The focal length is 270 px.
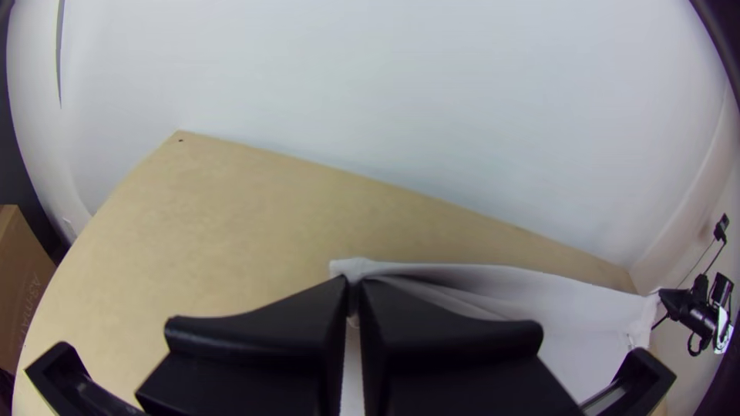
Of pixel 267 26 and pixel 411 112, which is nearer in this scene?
pixel 267 26

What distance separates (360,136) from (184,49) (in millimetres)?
276

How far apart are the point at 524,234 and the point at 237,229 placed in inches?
17.20

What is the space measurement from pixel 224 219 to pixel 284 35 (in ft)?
0.717

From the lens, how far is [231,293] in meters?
0.192

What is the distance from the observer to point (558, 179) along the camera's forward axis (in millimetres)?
364

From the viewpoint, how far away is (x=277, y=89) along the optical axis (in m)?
0.300

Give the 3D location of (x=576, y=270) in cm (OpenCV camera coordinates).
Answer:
(43.3, 11.7, 36.9)

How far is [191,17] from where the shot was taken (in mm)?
222

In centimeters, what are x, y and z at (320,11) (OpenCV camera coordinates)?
(-3.7, -22.3, 23.5)

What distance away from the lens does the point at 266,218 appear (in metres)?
0.260

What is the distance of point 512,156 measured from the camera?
346 mm

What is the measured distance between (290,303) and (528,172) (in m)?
0.430

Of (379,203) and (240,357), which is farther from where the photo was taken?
(379,203)

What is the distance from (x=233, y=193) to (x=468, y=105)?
305mm

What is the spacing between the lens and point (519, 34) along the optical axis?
0.227 metres

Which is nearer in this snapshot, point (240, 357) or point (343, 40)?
point (240, 357)

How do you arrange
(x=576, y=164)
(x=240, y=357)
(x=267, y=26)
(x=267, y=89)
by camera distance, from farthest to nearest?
1. (x=576, y=164)
2. (x=267, y=89)
3. (x=267, y=26)
4. (x=240, y=357)

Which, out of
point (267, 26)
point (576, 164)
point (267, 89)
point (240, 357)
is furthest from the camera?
point (576, 164)

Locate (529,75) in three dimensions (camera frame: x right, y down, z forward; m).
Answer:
(0.233, -0.180, 0.261)

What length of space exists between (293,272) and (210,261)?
2.95 inches

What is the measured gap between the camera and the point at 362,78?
29.0 cm

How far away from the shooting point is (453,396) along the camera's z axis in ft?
0.107
